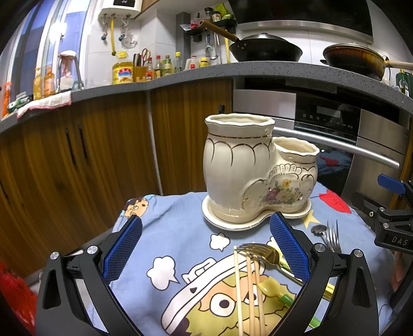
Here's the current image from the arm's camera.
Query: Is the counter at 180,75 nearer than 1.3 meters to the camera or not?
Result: yes
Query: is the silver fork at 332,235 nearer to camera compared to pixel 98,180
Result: yes
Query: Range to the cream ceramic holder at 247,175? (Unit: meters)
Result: 0.167 meters
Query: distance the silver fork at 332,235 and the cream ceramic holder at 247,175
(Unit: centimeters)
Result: 18.2 centimeters
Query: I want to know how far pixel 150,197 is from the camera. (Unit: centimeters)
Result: 28.5 centimeters
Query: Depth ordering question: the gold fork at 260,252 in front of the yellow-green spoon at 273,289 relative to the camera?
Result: no
